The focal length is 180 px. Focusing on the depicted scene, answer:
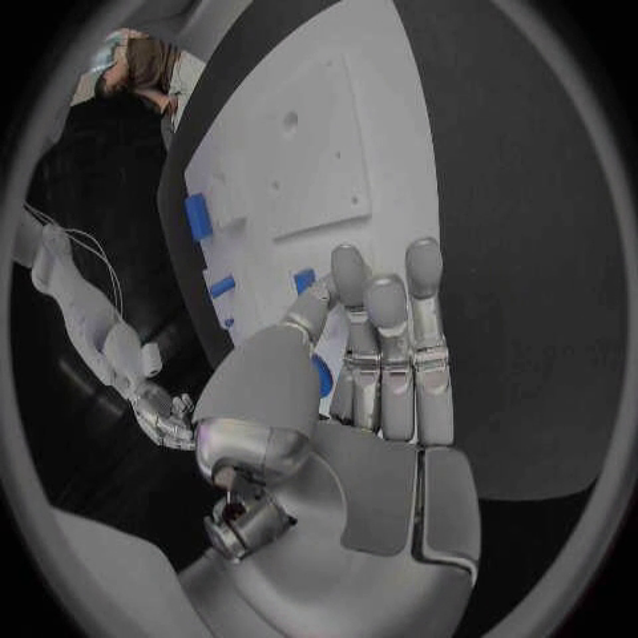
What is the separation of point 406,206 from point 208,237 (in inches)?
12.53

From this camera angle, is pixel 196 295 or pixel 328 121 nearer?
pixel 328 121

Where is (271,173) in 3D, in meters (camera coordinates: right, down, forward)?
(-0.049, -0.114, 0.151)

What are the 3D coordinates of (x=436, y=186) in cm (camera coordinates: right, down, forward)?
(7.7, -7.0, 9.3)

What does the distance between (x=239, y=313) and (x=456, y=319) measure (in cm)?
29.0

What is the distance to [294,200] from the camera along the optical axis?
0.493 feet

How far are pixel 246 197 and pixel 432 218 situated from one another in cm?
19.7

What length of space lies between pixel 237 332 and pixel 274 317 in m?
0.122

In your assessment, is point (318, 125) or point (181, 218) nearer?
point (318, 125)

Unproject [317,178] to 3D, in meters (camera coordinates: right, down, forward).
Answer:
(-0.004, -0.091, 0.131)

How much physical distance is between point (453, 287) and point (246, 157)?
23.0 cm

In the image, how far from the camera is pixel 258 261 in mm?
219

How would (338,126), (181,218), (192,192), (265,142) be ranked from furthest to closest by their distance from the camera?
(181,218)
(192,192)
(265,142)
(338,126)

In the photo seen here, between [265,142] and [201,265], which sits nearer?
[265,142]

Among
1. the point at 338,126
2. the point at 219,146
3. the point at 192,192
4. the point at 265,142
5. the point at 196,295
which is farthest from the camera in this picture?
the point at 196,295

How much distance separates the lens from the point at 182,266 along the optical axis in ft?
1.469

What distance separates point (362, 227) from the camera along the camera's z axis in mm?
135

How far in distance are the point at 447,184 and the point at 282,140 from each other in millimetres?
140

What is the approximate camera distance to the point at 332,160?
118 millimetres

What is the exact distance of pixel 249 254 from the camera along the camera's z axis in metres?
0.224

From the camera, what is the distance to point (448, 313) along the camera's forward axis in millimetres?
125

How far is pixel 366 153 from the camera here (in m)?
0.109

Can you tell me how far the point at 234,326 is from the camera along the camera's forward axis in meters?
0.310
